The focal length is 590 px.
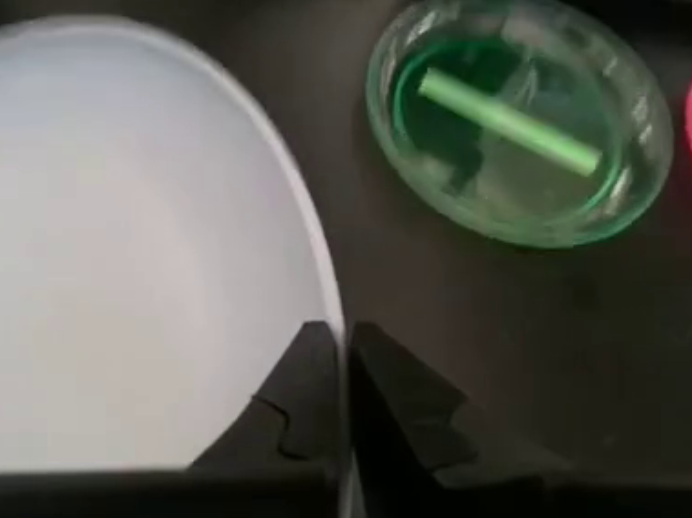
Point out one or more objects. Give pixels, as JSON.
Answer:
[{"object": "whitish plate", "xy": [10, 283]}]

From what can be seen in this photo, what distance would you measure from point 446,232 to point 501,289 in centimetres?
3.5

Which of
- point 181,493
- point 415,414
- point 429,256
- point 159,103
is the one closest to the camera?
point 181,493

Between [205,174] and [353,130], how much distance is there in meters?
0.180

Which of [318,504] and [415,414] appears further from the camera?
[415,414]

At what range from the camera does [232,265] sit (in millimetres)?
123

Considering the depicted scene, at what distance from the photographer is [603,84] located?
33.1cm

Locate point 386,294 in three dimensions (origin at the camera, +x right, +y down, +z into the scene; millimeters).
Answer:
(17, 16, 265)

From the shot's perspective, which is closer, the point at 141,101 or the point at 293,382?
the point at 293,382

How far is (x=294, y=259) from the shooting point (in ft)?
0.386

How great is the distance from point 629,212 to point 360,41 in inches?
6.35

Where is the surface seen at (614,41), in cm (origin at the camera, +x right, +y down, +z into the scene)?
(14.5, -11.9, 34.3)

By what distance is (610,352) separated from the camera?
274mm

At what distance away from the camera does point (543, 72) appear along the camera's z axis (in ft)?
1.083

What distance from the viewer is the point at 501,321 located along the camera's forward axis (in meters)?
0.270

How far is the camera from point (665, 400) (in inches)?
10.60

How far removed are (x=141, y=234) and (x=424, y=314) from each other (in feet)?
0.521

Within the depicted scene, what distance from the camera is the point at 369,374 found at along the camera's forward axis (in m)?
0.084
